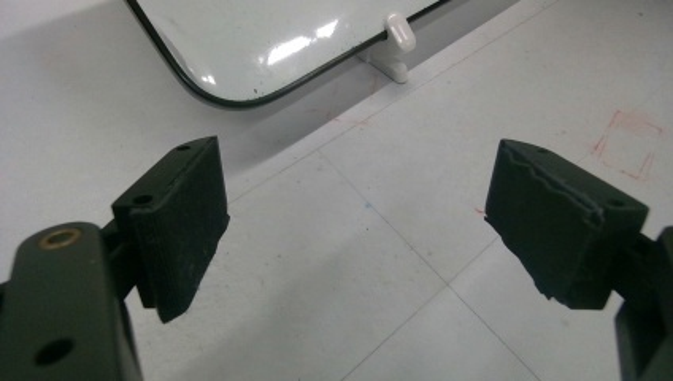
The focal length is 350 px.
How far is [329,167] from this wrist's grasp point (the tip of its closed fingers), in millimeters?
73

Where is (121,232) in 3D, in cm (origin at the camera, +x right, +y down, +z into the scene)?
(-4.5, 0.9, 7.1)

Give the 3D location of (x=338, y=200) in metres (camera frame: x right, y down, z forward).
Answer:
(0.001, 0.005, 0.169)

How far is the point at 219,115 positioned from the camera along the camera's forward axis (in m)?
0.200

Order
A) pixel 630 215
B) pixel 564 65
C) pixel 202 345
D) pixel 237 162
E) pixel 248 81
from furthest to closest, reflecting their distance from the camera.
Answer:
1. pixel 564 65
2. pixel 237 162
3. pixel 248 81
4. pixel 202 345
5. pixel 630 215

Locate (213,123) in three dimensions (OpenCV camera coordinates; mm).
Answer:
(-71, -39, 197)

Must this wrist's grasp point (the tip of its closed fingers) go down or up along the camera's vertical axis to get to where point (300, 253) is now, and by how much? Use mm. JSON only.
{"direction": "down", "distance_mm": 33}

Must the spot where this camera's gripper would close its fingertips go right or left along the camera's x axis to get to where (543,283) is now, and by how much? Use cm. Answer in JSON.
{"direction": "right", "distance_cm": 4.6}

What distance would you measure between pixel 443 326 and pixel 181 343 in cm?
10.4

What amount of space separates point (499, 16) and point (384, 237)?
7.83 inches

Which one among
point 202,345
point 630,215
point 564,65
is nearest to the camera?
point 630,215

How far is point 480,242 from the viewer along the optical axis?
0.157 metres

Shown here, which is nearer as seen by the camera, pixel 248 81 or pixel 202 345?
pixel 202 345

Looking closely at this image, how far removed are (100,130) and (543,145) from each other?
248 mm

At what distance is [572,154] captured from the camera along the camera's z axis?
0.183 meters

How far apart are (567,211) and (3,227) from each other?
0.743ft

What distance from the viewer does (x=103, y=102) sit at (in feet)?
0.679

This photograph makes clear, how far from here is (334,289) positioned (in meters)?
0.146

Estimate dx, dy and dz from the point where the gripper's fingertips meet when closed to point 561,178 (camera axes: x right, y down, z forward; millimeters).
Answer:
(47, 2, -29)

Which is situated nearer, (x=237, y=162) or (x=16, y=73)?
(x=237, y=162)

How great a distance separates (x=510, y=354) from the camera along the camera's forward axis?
13.2cm

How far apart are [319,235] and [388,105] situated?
9.1 centimetres

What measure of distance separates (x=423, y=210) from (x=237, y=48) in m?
0.115

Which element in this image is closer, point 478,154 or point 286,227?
point 286,227

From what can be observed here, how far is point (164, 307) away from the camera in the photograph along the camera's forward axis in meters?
0.076

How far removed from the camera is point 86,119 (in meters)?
0.200

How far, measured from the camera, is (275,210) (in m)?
0.166
